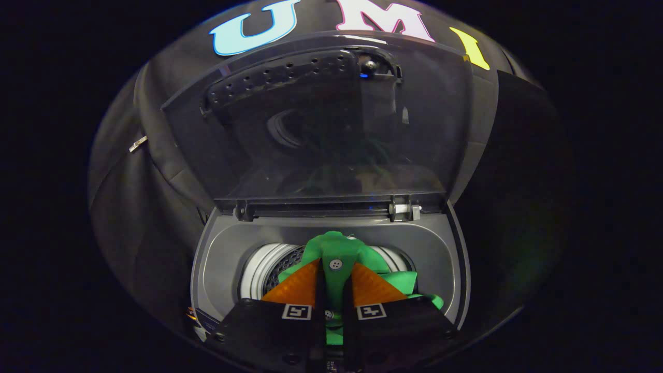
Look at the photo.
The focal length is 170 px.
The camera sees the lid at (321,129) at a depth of 0.155 m.
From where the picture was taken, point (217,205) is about 0.258 m away.
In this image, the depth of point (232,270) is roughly 0.233 m.
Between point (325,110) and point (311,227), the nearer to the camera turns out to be point (325,110).
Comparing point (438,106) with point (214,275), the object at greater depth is point (214,275).
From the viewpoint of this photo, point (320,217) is 0.239 m away.
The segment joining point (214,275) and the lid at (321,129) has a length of 0.307 m.
